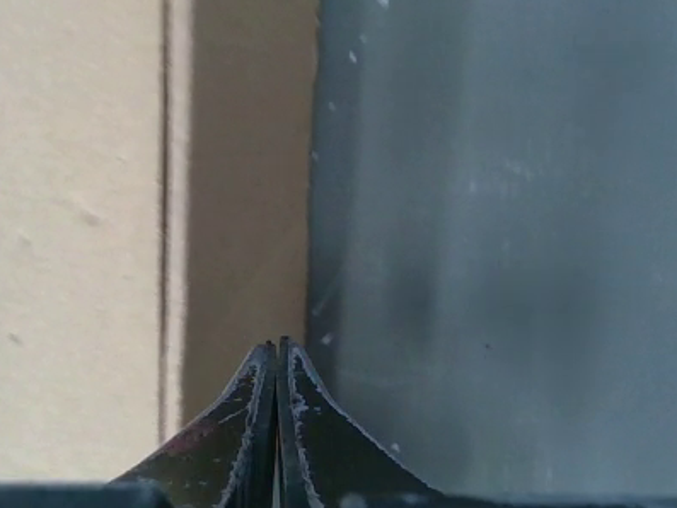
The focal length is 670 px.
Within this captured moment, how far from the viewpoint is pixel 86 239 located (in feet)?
0.52

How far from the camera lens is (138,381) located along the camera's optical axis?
0.15 metres

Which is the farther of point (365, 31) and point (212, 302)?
point (365, 31)

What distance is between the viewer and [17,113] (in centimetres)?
16.5

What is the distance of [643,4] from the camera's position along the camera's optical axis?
0.15 meters

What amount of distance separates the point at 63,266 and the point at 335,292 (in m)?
0.08

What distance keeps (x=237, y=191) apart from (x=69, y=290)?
0.05 meters

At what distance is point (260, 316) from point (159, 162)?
0.05m

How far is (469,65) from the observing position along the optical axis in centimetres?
17.3

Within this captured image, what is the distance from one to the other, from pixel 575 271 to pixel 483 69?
0.06 metres

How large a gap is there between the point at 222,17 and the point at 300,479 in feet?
0.37

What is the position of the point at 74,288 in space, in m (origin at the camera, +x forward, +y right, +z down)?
(0.162, -0.066, 0.009)

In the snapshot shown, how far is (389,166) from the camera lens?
0.19 m

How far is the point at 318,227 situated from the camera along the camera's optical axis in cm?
19.8

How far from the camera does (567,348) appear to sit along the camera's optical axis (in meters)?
0.17

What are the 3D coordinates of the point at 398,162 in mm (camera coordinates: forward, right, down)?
(185, 16, -25)

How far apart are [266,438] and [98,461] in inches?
3.58

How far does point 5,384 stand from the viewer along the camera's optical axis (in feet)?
0.59

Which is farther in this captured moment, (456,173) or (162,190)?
(456,173)

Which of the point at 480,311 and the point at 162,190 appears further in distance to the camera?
the point at 480,311

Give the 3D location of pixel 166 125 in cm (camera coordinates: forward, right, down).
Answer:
(14.4, -3.8, -2.8)
